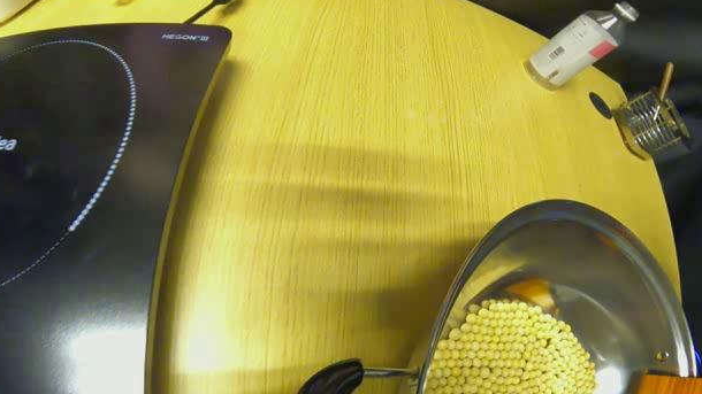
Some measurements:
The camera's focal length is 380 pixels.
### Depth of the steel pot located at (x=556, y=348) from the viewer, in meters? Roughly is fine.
0.20 m

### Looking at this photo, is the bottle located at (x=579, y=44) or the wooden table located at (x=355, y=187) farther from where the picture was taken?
The bottle

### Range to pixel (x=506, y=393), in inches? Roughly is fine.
7 in

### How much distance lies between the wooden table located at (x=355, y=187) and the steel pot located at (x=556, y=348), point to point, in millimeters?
188 mm

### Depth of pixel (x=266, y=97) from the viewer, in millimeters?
272 mm

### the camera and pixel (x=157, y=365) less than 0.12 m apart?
No

